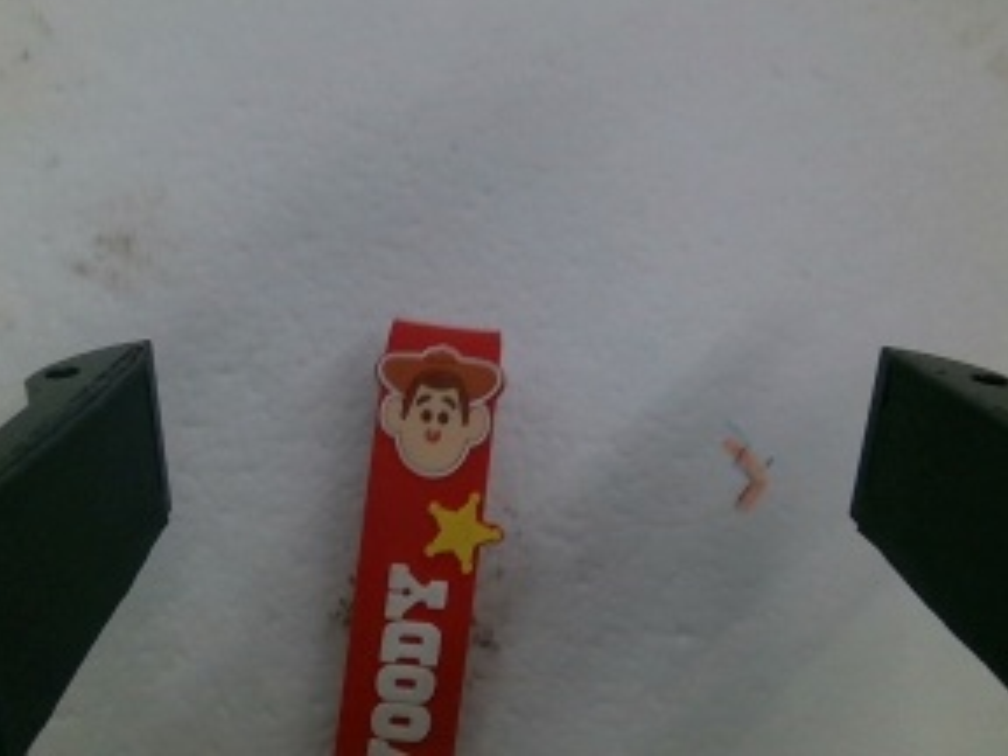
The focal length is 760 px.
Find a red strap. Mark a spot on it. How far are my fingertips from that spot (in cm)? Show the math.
Where the fingertips would meet: at (499, 386), depth ≈ 11.4 cm
Red strap: at (425, 530), depth ≈ 10.5 cm
Forward = object depth − fingertip depth = 10.5 − 11.4 = -0.9 cm
Right of the fingertips ≈ -1.1 cm
Down from the fingertips ≈ 1.9 cm
Distance = √(forward² + right² + down²) = √((-0.9)² + (-1.1)² + 1.9²) = 2.4 cm
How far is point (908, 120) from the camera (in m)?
0.138
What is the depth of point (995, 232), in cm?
13.3
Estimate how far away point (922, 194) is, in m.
0.134
